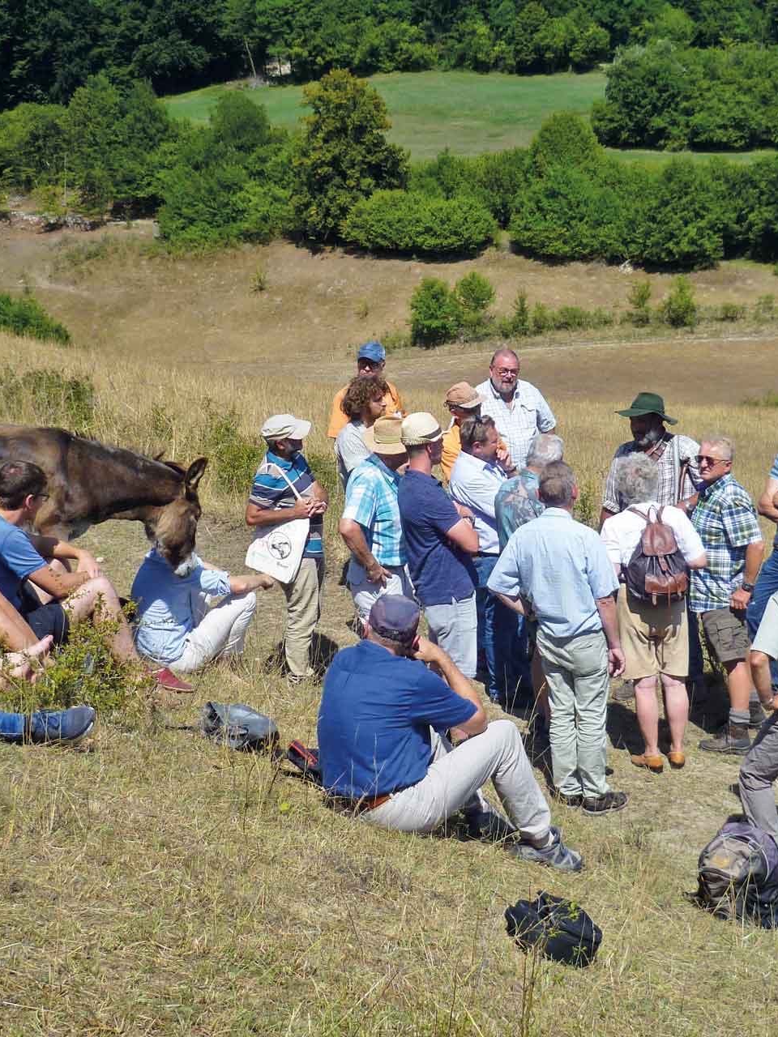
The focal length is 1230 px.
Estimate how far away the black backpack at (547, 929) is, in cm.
468.4
